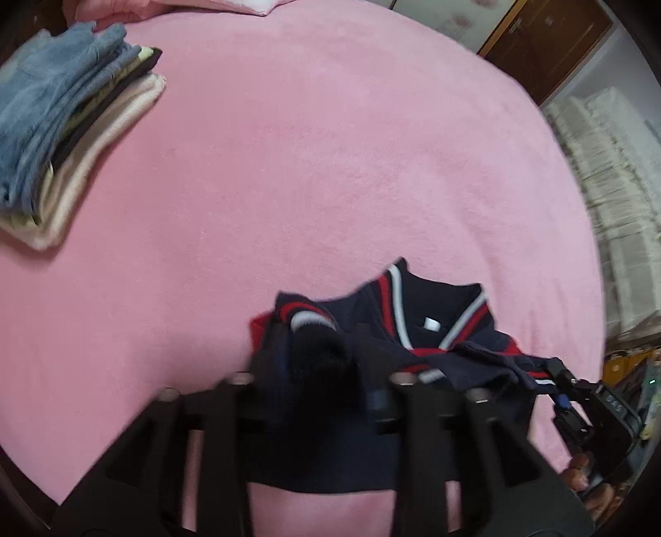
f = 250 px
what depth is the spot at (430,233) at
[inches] Somewhere near 10.9 inches.
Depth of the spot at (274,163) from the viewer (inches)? Approximately 10.0 inches.
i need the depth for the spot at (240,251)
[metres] Approximately 0.215 metres.
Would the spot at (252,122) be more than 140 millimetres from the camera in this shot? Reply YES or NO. YES
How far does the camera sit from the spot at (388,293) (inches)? Around 9.0 inches.
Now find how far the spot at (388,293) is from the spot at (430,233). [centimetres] Somewhere around 10.1 centimetres.
